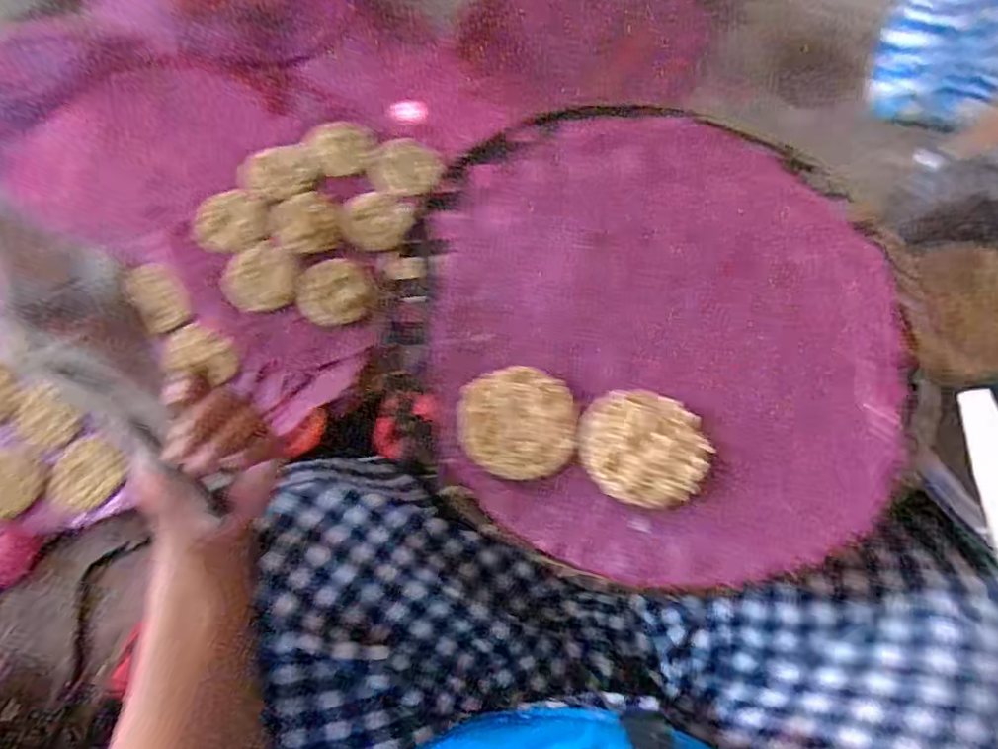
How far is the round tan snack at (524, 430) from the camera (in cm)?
38.6
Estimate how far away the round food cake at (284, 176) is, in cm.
68.5
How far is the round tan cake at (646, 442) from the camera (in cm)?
38.0
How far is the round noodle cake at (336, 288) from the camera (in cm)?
65.2
